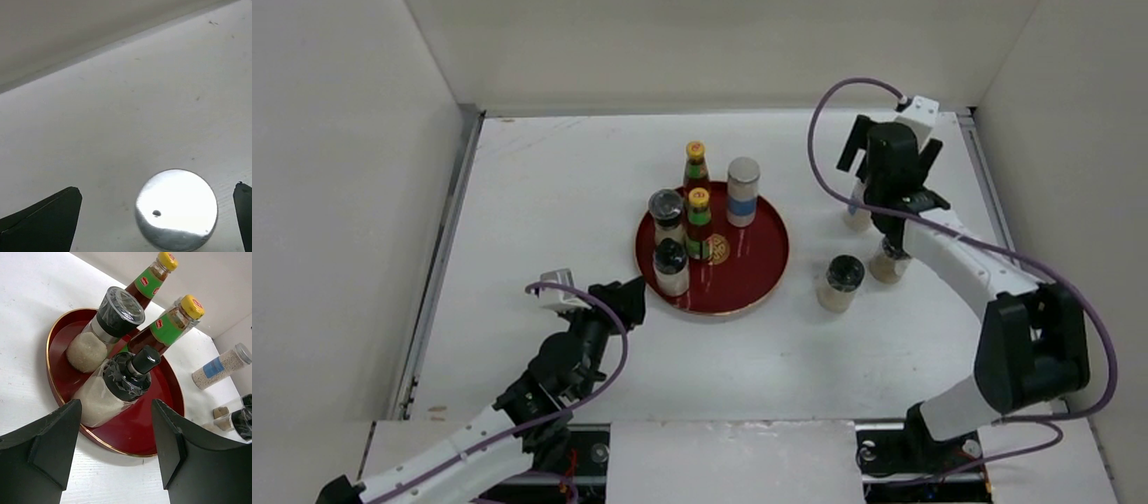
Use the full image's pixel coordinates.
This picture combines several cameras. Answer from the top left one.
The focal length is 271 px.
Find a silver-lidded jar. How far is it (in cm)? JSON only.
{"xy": [177, 211], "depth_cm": 18.4}
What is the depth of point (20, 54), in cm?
40.2
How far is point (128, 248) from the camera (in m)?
0.323
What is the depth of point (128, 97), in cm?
39.4
